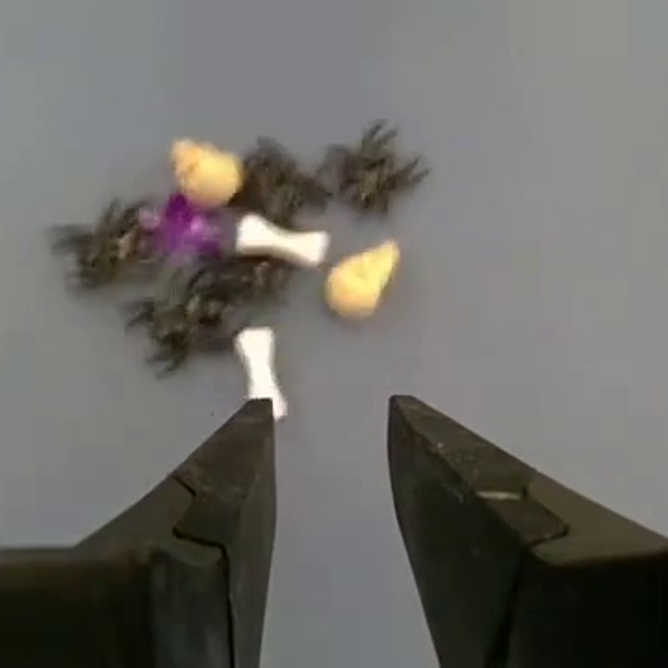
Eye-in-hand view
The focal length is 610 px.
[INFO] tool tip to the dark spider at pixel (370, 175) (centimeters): 9.9
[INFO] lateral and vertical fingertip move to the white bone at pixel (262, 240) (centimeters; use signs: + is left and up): (+1.4, +2.1)
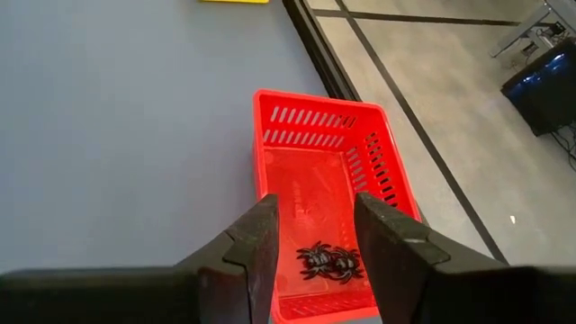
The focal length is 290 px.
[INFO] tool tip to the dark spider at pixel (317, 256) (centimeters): 12.5
